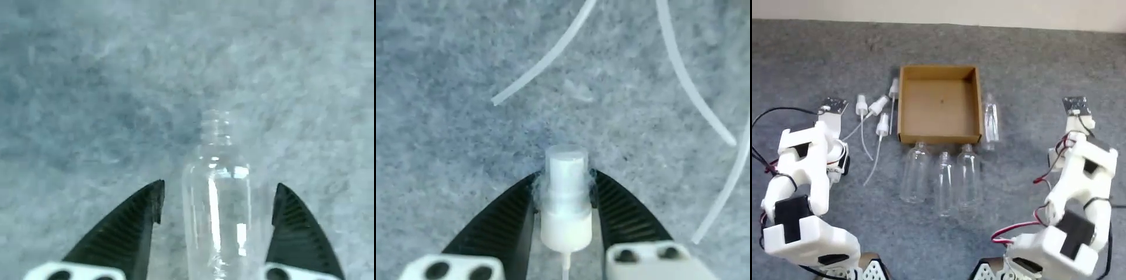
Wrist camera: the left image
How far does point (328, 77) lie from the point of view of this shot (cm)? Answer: The depth is 14.5cm.
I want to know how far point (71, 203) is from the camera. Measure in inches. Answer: About 5.5in from the camera.
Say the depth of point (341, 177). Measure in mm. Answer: 157mm or so.
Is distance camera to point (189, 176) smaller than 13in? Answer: yes
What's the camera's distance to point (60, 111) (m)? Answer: Approximately 0.130m.
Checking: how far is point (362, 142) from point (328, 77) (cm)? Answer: My estimate is 4.4cm.
